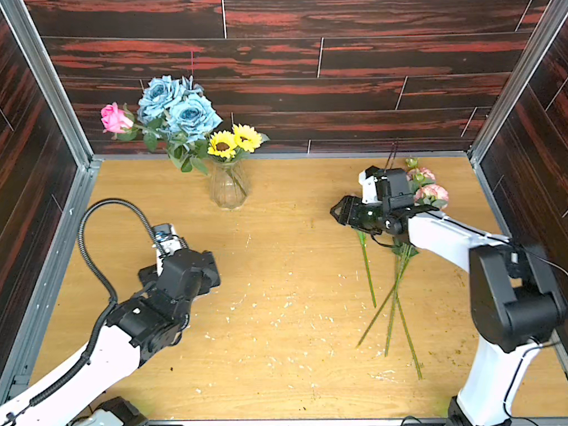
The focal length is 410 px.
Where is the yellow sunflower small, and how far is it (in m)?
(248, 137), 0.962 m
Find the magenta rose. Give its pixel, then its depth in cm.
(114, 120), 74.4 cm
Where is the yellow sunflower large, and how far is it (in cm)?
(221, 143), 96.4 cm
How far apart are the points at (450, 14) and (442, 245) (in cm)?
57.7
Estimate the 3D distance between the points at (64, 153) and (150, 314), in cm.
79.3
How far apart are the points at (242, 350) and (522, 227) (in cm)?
77.4
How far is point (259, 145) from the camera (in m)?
0.943
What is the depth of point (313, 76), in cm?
102.7
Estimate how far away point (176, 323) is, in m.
0.603
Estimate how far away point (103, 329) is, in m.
0.550
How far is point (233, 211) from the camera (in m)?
1.102
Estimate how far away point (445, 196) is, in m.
1.015
